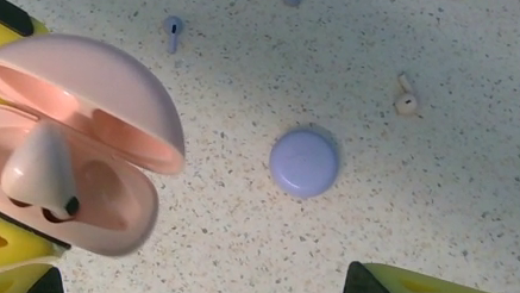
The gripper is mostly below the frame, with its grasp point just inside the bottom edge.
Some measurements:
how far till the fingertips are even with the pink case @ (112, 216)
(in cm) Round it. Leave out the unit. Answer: 1
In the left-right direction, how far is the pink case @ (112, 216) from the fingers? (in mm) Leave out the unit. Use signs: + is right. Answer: -19
